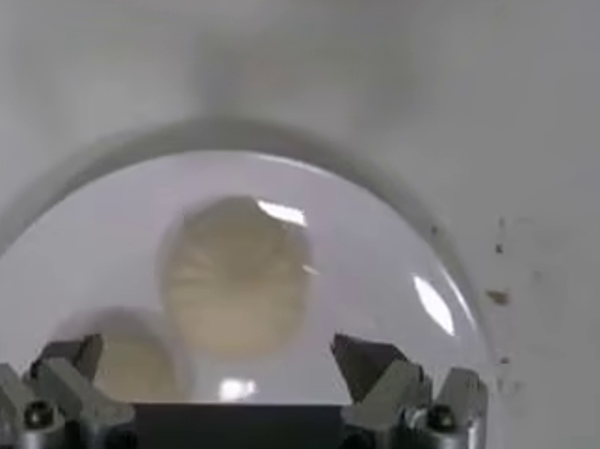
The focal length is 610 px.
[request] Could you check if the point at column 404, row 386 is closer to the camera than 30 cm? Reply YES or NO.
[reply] YES
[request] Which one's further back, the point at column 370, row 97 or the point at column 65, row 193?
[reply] point at column 370, row 97
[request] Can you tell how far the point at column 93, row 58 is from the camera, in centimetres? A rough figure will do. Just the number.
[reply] 34
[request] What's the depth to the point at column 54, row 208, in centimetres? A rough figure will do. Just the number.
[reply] 30
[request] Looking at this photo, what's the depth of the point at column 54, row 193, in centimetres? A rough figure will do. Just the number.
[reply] 33
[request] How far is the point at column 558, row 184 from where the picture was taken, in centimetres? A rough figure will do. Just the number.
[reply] 42
